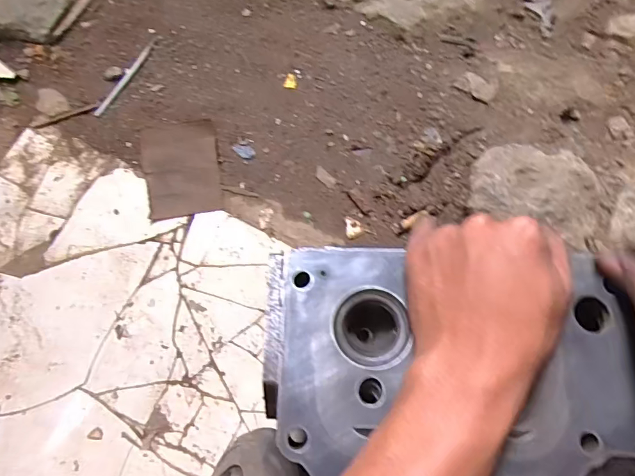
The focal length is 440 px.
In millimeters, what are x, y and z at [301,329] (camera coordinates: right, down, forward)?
(-11, 59, 283)

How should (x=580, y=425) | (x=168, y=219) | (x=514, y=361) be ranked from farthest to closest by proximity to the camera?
(x=168, y=219) → (x=580, y=425) → (x=514, y=361)

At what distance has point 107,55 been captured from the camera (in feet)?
1.537

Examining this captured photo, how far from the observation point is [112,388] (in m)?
0.401

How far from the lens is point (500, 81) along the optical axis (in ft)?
1.524

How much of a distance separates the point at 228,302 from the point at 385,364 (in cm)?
19.5

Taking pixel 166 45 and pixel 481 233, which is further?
pixel 166 45

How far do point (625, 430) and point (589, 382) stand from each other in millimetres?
32

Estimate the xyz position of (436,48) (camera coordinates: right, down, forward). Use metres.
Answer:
(0.128, -0.205, 0.474)

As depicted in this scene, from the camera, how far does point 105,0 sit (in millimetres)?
478

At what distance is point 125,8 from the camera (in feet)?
1.578

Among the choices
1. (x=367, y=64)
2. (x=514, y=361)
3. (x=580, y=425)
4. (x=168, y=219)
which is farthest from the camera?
(x=367, y=64)

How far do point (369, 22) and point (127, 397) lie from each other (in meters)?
0.452

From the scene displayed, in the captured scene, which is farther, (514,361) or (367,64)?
(367,64)

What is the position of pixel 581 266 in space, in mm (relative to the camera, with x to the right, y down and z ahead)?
(182, 20, 302)

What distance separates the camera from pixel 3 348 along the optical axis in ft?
1.312

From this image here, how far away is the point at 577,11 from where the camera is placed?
0.490 meters

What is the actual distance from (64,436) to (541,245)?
41.2 cm

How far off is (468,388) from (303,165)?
288 millimetres

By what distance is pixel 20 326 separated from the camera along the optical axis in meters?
0.407

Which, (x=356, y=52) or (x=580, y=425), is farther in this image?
(x=356, y=52)

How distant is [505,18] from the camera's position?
0.488 metres

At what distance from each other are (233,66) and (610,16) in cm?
42.6
